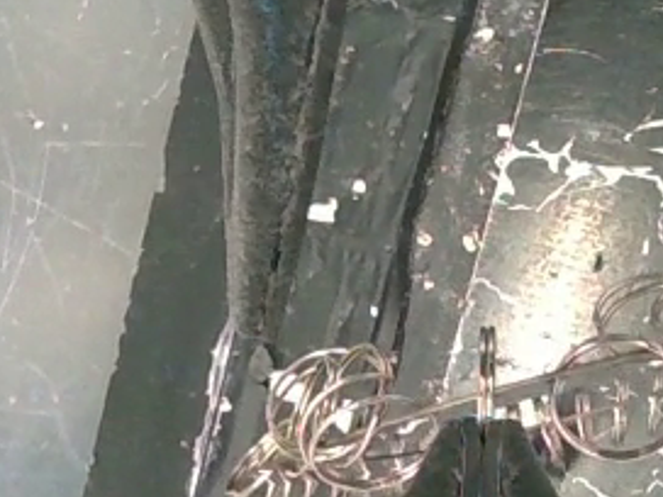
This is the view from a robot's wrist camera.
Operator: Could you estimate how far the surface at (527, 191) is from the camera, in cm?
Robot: 37.4 cm
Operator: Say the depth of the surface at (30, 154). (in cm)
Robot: 48.5 cm
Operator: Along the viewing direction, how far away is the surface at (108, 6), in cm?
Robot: 46.9 cm
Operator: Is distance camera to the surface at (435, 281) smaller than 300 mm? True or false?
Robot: false
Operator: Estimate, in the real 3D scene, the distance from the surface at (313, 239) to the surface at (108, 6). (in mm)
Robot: 151 mm
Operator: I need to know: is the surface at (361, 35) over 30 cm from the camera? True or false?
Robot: true
